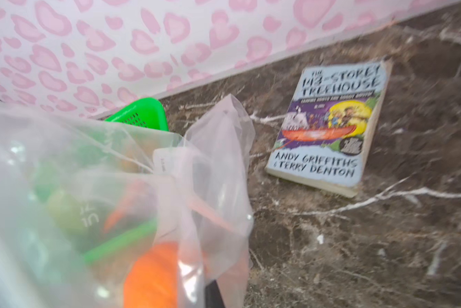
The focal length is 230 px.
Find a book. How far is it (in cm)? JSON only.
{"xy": [319, 152], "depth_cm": 34.6}
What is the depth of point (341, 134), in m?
0.342
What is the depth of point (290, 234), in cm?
34.3
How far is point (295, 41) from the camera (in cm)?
49.4
